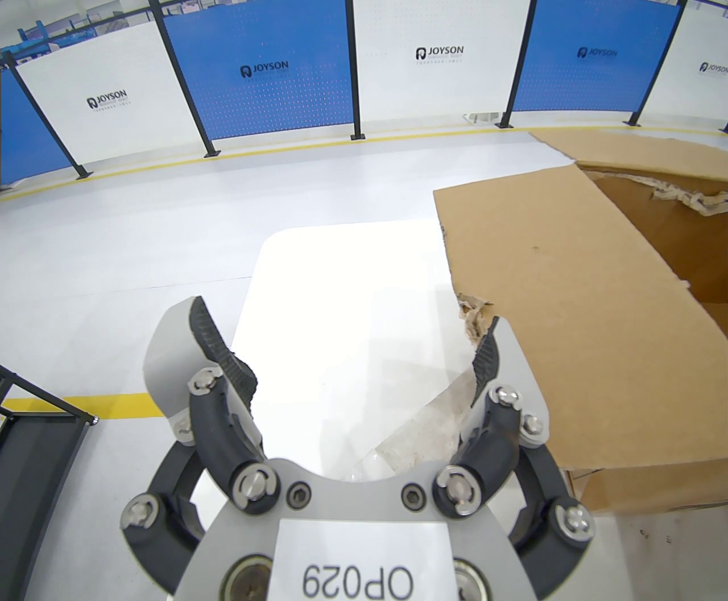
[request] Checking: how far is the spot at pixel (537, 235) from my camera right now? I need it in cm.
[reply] About 19.3 centimeters from the camera.
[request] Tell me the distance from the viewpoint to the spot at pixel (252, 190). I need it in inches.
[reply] That's 80.6 inches.
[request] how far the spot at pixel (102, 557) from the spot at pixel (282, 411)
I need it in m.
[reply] About 1.052 meters, straight-line.
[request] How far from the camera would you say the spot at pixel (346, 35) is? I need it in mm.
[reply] About 2007 millimeters from the camera.
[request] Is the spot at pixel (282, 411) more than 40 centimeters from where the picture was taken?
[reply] no
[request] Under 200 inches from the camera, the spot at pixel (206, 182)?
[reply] yes
